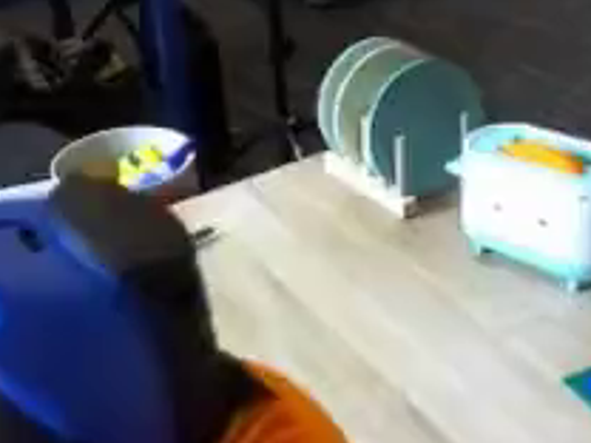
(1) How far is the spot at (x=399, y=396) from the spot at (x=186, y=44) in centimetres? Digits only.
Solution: 187.0
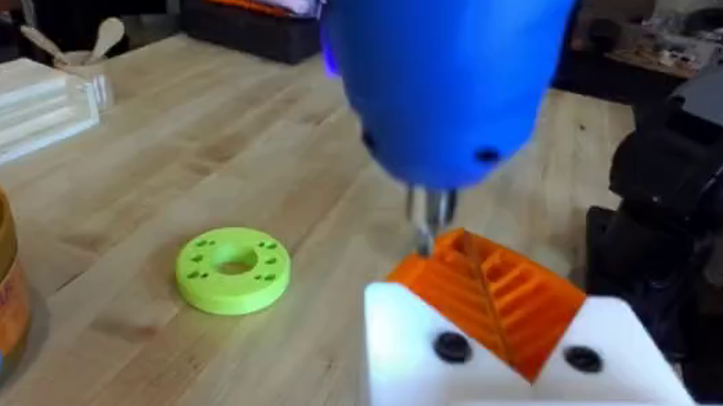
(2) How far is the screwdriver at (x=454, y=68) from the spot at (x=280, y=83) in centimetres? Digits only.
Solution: 71.8
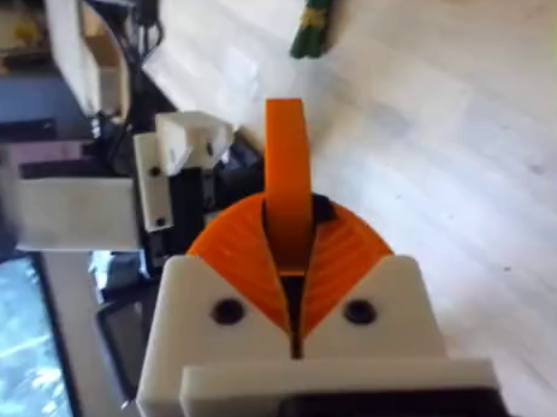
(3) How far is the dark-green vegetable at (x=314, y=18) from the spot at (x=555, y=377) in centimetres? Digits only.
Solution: 34.2
